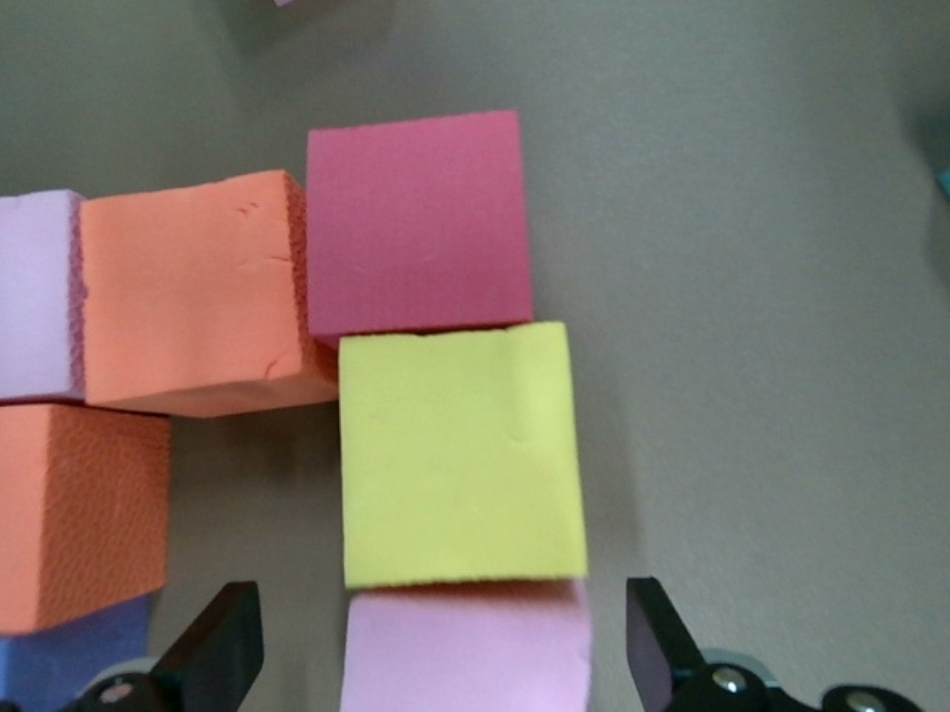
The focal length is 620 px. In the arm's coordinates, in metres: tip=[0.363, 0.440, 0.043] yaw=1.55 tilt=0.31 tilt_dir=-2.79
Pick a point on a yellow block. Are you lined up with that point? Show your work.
Yellow block: pixel (462, 491)
Spot straight below the gripper: (445, 590)
Gap right in the picture ≈ 0.006 m
Gap up in the picture ≈ 0.026 m
Picture right, in the arm's axes = (cos(yaw), sin(yaw)) = (cos(1.55), sin(1.55)) = (0.021, 1.000)
Picture up, in the arm's axes = (-sin(yaw), cos(yaw)) = (-1.000, 0.021)
Move = gap right · picture right + gap up · picture up = 0.006 · (0.021, 1.000) + 0.026 · (-1.000, 0.021) = (-0.026, 0.007) m
New position = tip + move = (0.363, 0.440) + (-0.026, 0.007) = (0.337, 0.447) m
Distance to move = √((-0.026)² + 0.007²) = 0.027 m
Lined up (within 0.02 m)? 0.027 ≥ 0.02, so no
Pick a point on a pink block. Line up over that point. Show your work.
Pink block: pixel (415, 201)
Spot straight below the gripper: (445, 590)
Gap right in the picture ≈ -0.005 m
Gap up in the picture ≈ 0.102 m
Picture right, in the arm's axes = (cos(yaw), sin(yaw)) = (cos(1.55), sin(1.55)) = (0.021, 1.000)
Picture up, in the arm's axes = (-sin(yaw), cos(yaw)) = (-1.000, 0.021)
Move = gap right · picture right + gap up · picture up = -0.005 · (0.021, 1.000) + 0.102 · (-1.000, 0.021) = (-0.102, -0.003) m
New position = tip + move = (0.363, 0.440) + (-0.102, -0.003) = (0.261, 0.437) m
Distance to move = √((-0.102)² + (-0.003)²) = 0.102 m
Already lined up (within 0.02 m)? 0.102 ≥ 0.02, so no
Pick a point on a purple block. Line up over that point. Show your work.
Purple block: pixel (26, 293)
Spot straight below the gripper: (445, 590)
Gap right in the picture ≈ -0.115 m
Gap up in the picture ≈ 0.081 m
Picture right, in the arm's axes = (cos(yaw), sin(yaw)) = (cos(1.55), sin(1.55)) = (0.021, 1.000)
Picture up, in the arm's axes = (-sin(yaw), cos(yaw)) = (-1.000, 0.021)
Move = gap right · picture right + gap up · picture up = -0.115 · (0.021, 1.000) + 0.081 · (-1.000, 0.021) = (-0.083, -0.113) m
New position = tip + move = (0.363, 0.440) + (-0.083, -0.113) = (0.280, 0.327) m
Distance to move = √((-0.083)² + (-0.113)²) = 0.140 m
Already lined up (within 0.02 m)? 0.140 ≥ 0.02, so no
